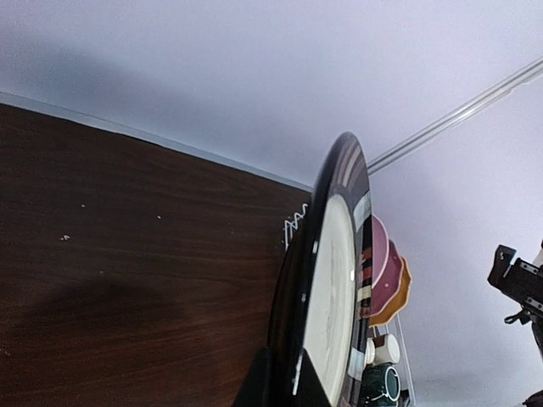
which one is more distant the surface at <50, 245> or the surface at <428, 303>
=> The surface at <428, 303>
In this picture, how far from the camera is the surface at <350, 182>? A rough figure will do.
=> 19 centimeters
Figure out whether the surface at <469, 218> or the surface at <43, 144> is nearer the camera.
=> The surface at <43, 144>
